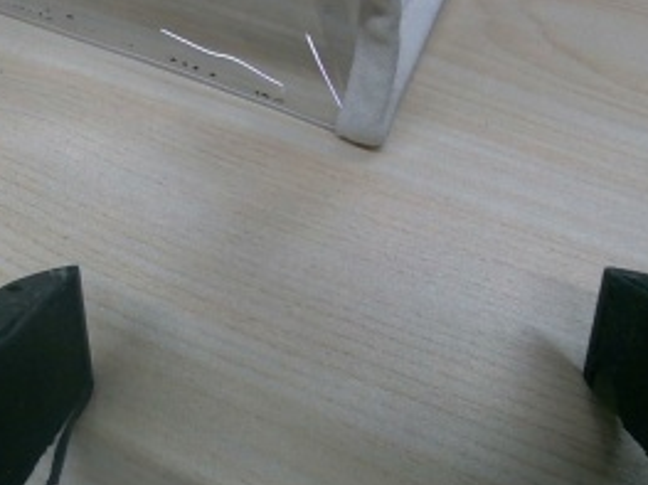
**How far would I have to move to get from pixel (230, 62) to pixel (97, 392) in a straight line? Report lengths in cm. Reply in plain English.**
Measured in 3D, the distance from pixel (230, 62) to pixel (97, 392) is 8 cm.

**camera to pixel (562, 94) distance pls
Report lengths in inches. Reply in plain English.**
The depth of pixel (562, 94) is 5 in.

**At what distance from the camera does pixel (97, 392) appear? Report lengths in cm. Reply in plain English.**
The camera sees pixel (97, 392) at a depth of 9 cm.

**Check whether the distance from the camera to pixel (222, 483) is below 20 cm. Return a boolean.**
True

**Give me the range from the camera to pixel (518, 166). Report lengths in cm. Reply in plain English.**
Pixel (518, 166) is at a depth of 12 cm.

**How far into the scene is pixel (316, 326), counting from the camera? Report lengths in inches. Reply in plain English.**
Along the camera's viewing axis, pixel (316, 326) is 4 in out.

